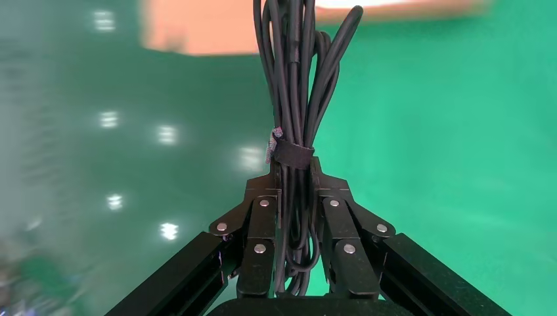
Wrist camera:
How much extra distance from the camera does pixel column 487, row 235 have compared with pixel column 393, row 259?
0.200 metres

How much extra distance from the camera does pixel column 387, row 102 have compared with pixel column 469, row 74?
0.044 metres

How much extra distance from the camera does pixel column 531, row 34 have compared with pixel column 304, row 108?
0.103 metres

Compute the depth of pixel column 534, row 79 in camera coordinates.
0.250 metres

